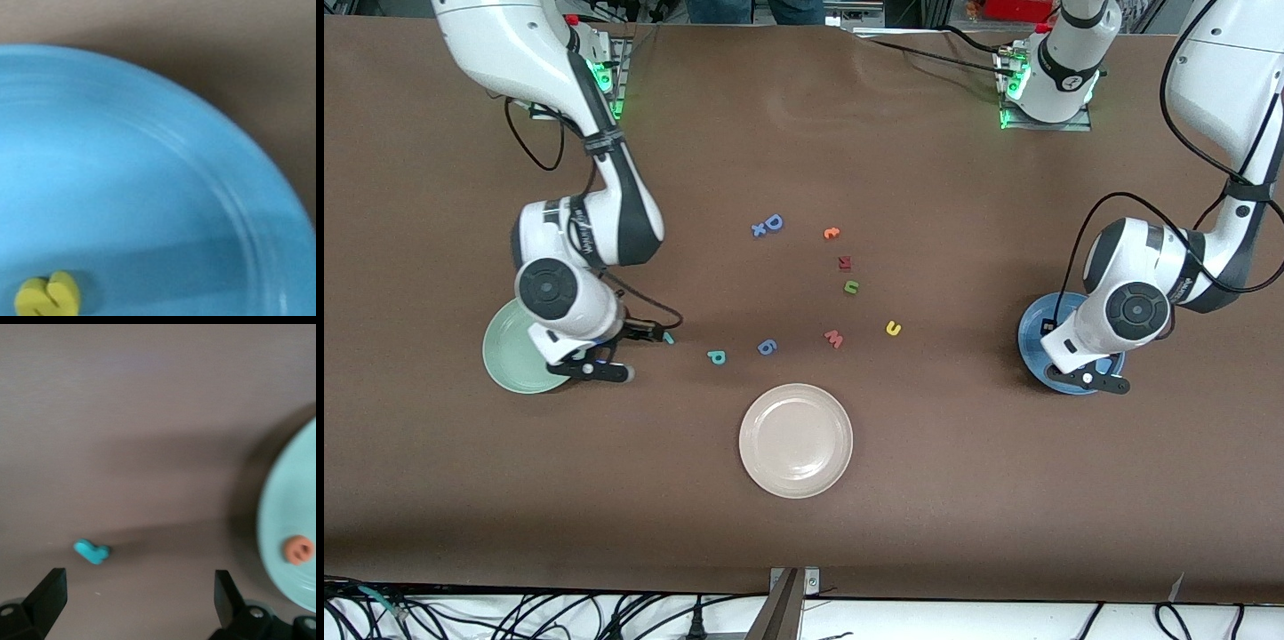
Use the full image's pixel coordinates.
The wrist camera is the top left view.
Taking depth into account, the spot at [227, 290] and the spot at [303, 177] are five centimetres apart.
The distance of the spot at [281, 144] from the spot at [311, 213] is about three centimetres.
The direct distance between the spot at [10, 237] and the spot at [125, 162] works out to five centimetres.
The distance between the camera and the spot at [303, 177] comes out to seventeen centimetres.
Of the spot at [183, 90] and the spot at [281, 144], the one nearer the lens is the spot at [183, 90].
The spot at [10, 237] is at a depth of seventeen centimetres.
